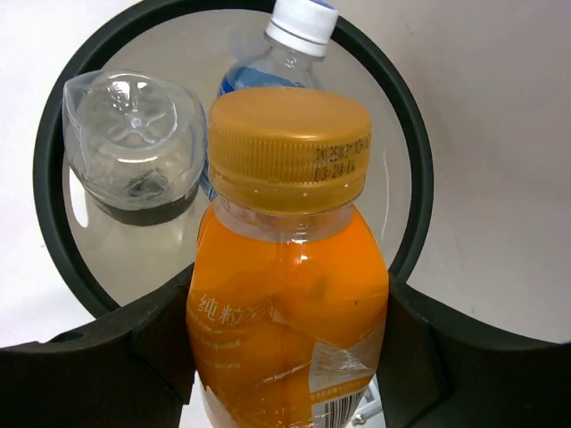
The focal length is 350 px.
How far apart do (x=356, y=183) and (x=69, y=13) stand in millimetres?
465

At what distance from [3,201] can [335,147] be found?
1.412 feet

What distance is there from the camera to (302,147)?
0.078 m

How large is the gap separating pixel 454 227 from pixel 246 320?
0.211m

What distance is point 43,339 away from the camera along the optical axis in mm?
369

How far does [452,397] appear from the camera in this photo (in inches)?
2.54

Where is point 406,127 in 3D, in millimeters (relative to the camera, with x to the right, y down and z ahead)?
(63, -51, 194)

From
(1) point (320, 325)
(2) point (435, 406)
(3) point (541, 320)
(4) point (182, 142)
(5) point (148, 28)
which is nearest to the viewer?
(2) point (435, 406)

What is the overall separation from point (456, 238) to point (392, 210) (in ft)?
0.263

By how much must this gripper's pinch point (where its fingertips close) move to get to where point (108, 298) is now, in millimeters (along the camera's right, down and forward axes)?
(-84, 16, 16)

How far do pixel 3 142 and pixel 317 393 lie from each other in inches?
17.29

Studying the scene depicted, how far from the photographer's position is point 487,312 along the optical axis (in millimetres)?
260

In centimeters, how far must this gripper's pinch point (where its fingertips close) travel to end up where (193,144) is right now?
6.8

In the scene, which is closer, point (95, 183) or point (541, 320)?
point (95, 183)

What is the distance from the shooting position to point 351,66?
19.4 cm

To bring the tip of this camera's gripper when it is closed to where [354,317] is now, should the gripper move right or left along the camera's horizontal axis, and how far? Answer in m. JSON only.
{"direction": "right", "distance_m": 0.020}

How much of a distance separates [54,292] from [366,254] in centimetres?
39.5

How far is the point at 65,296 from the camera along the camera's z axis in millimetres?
375

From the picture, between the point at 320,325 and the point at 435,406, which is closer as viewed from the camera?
the point at 435,406

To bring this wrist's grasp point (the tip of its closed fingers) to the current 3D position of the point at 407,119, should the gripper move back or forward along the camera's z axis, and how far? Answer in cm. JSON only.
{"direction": "forward", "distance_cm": 4.3}

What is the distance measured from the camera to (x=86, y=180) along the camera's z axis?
15.3cm

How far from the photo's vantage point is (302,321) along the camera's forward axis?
0.302 ft

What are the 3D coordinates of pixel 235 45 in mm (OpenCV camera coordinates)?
(-32, -98, 197)

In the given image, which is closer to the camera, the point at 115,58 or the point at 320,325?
the point at 320,325

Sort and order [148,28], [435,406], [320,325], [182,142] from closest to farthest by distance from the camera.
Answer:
[435,406]
[320,325]
[182,142]
[148,28]

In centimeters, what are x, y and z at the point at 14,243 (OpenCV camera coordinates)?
(-29.6, 2.7, 37.0)

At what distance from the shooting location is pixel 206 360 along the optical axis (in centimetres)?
9.9
